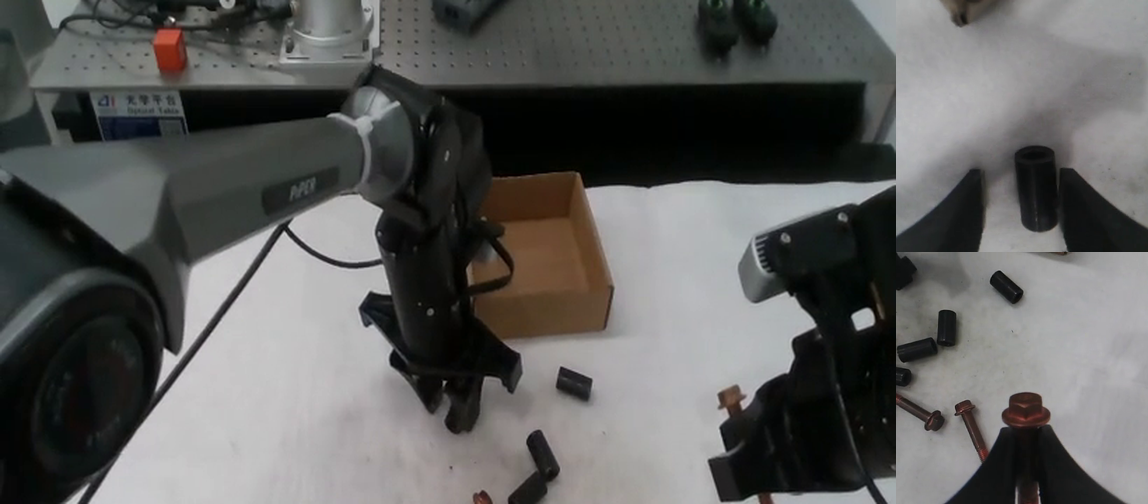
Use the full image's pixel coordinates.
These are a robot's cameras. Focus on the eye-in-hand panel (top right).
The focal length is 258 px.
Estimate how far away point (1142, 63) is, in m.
0.126
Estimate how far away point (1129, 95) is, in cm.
13.0
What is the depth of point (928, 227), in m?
0.072
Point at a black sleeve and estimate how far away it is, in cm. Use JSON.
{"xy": [1035, 195], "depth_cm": 11.1}
